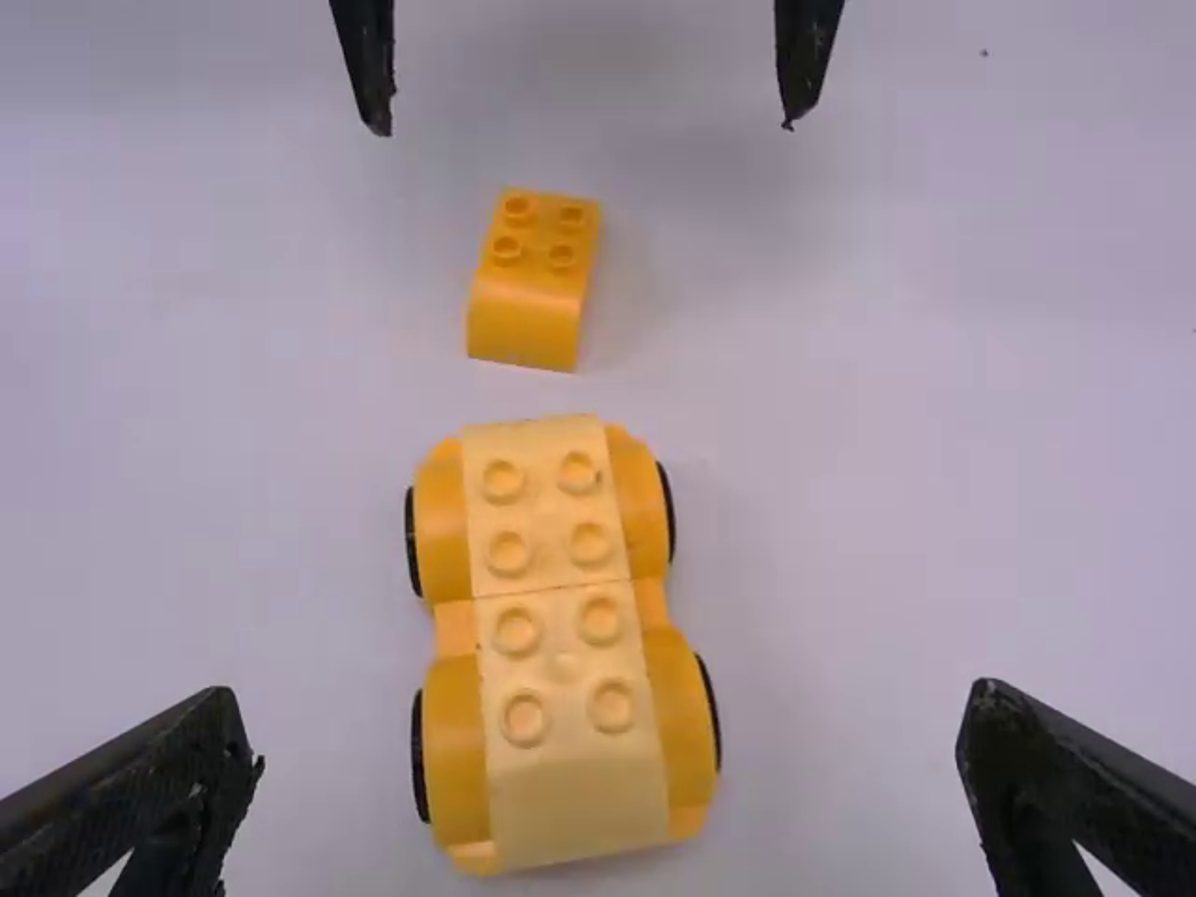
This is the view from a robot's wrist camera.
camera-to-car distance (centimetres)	14
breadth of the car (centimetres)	5
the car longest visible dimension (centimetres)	9
